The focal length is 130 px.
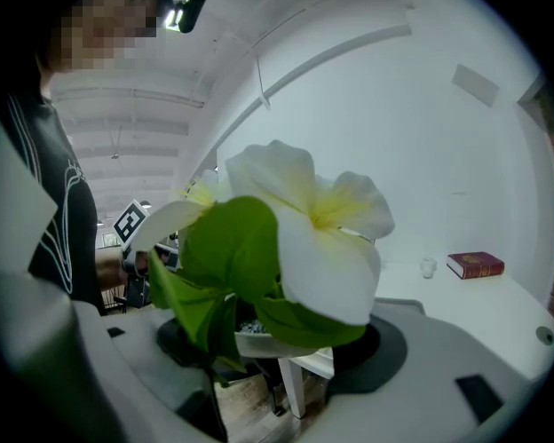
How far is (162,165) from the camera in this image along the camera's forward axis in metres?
3.117

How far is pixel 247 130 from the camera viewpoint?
3.774ft

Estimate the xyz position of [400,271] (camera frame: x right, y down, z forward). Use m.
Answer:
(0.510, 0.202, 0.412)

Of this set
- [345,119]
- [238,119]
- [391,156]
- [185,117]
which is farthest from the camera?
[185,117]

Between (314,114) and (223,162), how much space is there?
1204 mm

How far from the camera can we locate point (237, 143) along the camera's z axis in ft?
4.172

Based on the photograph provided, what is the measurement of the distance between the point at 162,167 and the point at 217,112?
311.7 centimetres

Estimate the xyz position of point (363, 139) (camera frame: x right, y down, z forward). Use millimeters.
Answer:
(430, -413, 544)

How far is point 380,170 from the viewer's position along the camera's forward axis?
51.6 cm

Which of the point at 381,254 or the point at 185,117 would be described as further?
the point at 185,117

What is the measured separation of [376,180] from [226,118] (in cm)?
165.5

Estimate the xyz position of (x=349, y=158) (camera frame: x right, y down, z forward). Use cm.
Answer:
(37.2, -32.9, 60.9)

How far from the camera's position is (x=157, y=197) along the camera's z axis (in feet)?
12.797

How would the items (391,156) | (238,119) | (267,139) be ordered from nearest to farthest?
(391,156), (267,139), (238,119)

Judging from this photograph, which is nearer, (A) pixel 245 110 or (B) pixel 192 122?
(A) pixel 245 110

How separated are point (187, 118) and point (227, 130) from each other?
79.66 inches

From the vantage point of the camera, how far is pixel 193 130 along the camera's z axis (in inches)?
88.41

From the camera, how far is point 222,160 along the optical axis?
1.517 m

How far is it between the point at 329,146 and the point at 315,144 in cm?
9.6

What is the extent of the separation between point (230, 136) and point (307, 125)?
3.385 ft

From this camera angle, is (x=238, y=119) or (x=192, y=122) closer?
(x=238, y=119)

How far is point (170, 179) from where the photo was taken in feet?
12.258

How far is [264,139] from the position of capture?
1.007 meters
